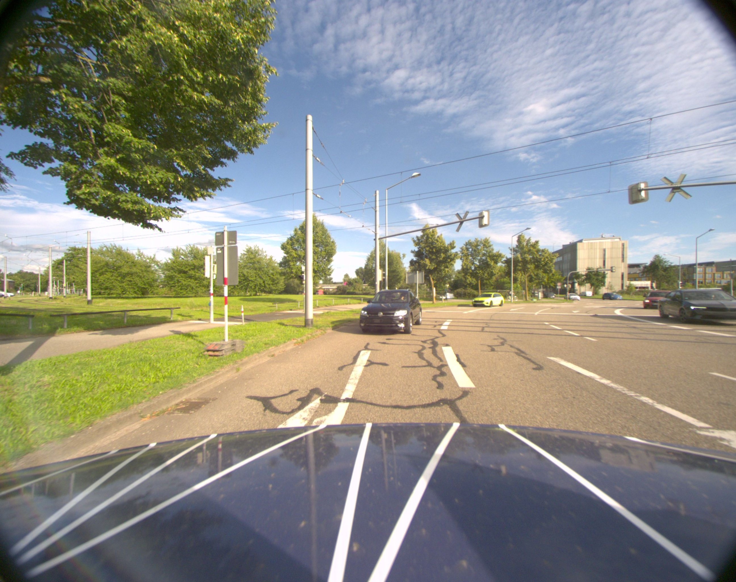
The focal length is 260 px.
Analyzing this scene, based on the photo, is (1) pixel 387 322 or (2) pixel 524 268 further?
(2) pixel 524 268

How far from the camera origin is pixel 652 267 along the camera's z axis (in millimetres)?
61554

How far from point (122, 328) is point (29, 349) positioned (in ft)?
12.7

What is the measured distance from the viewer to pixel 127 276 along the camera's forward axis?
40.3m

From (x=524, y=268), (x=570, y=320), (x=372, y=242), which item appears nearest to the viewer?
(x=570, y=320)

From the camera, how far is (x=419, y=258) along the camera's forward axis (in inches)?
1194

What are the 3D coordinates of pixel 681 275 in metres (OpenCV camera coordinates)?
(71.23, -4.17, 58.95)

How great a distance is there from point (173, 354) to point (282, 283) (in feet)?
154

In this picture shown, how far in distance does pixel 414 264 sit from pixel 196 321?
22.1m

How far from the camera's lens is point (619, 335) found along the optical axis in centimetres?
912

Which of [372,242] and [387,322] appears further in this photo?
[372,242]

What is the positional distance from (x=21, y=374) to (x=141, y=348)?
2518mm

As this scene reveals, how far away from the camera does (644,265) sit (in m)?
62.9

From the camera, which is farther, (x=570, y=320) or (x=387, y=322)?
(x=570, y=320)

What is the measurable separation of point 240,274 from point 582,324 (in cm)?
4690

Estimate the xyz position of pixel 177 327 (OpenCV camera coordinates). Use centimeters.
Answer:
(-910, 159, 1224)

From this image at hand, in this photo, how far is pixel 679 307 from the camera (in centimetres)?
1139

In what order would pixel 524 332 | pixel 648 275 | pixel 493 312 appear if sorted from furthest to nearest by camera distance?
pixel 648 275 → pixel 493 312 → pixel 524 332

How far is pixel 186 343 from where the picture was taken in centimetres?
813

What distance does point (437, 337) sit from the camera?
9.37 metres

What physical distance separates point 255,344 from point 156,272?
4857 cm

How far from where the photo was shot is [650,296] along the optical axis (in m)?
21.3

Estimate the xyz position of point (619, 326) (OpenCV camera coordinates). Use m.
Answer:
(10.90, 1.42, 11.27)
